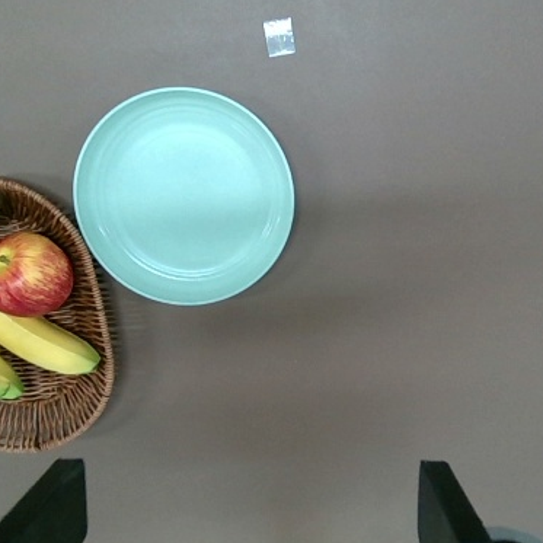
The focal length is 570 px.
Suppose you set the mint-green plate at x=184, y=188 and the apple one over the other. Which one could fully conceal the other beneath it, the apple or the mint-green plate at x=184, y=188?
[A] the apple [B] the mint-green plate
B
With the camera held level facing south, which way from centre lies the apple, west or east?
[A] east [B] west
A
